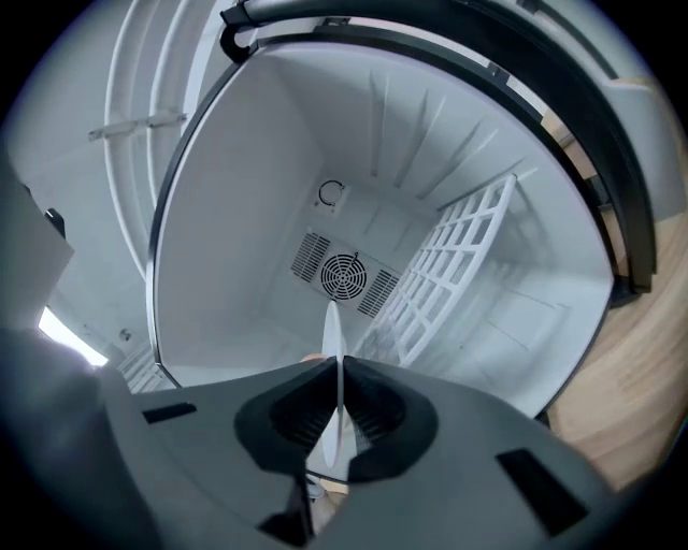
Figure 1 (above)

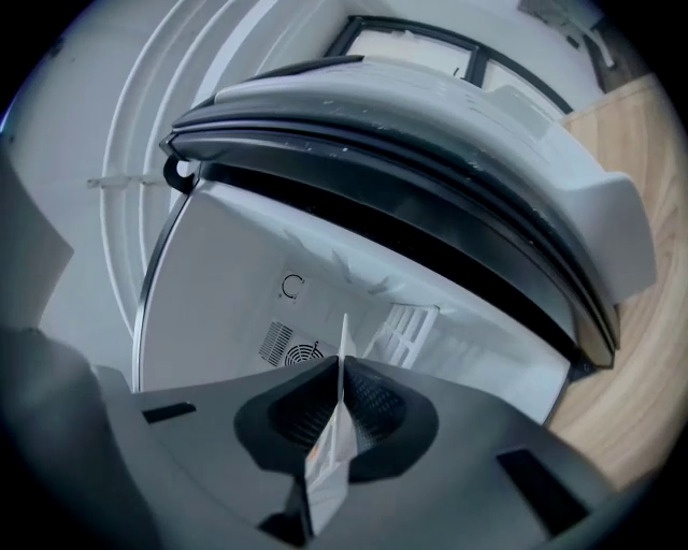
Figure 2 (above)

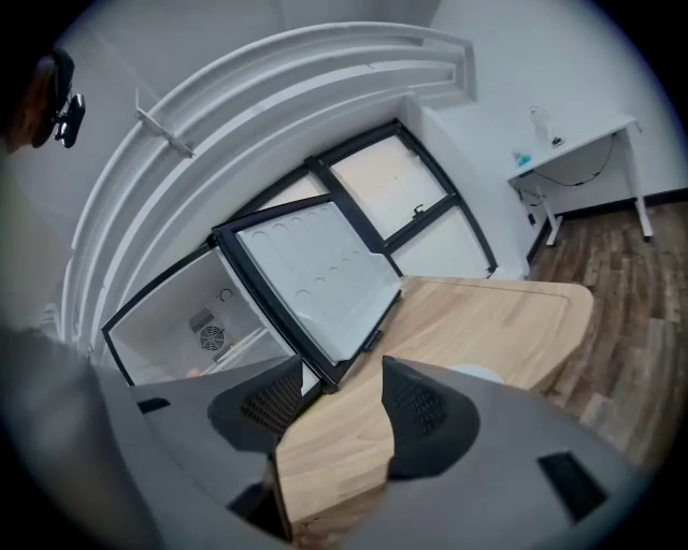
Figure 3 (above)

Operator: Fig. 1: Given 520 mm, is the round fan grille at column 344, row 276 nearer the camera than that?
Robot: yes
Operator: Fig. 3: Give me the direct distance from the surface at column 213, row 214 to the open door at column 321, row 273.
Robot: 1023 mm
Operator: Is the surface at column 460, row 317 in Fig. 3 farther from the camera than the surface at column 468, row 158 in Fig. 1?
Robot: yes
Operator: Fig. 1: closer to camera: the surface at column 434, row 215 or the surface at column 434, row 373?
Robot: the surface at column 434, row 215
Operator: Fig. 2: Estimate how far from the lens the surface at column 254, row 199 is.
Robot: 105 mm
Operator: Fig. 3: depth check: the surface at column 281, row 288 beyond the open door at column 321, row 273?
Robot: no
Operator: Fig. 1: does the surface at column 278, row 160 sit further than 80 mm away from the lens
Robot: yes
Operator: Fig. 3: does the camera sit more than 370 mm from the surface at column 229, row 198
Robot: yes
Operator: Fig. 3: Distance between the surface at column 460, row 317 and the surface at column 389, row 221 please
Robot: 993 mm
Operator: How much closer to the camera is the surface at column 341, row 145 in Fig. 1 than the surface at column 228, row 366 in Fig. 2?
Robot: 90 mm
